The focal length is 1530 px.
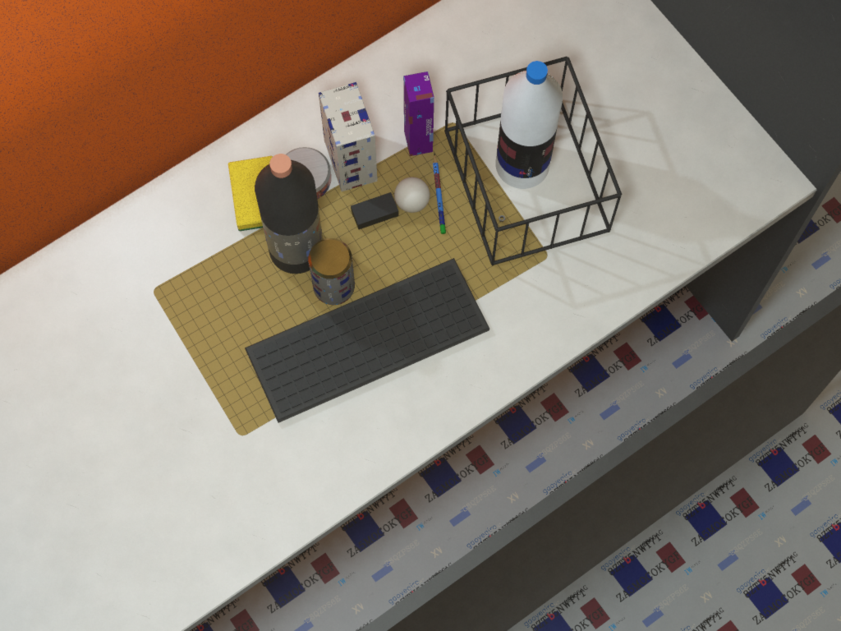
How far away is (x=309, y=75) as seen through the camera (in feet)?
9.65

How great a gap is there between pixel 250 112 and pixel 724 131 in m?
0.93

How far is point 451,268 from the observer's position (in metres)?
2.40

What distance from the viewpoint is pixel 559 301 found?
7.877 ft

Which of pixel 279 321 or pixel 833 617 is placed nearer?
pixel 279 321

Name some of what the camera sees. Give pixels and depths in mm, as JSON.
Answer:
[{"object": "bottle", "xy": [528, 126], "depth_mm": 2261}]

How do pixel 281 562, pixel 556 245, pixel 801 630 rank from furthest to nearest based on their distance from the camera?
pixel 801 630 > pixel 556 245 > pixel 281 562

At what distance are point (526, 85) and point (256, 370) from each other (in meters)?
0.60

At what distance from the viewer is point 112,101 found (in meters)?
2.58

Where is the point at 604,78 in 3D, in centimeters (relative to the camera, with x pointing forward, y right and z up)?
(253.6, 30.6, 39.4)

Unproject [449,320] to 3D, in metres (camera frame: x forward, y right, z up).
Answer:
(2.370, 0.045, -0.008)

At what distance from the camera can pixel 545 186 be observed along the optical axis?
2.47 meters

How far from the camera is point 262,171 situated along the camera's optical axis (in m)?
2.20

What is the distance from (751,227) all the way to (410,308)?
22.29 inches

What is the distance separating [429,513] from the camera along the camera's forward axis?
3.03 m

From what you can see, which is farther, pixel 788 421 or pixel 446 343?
pixel 788 421

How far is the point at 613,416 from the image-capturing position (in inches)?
122.05

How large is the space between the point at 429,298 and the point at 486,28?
0.50 meters
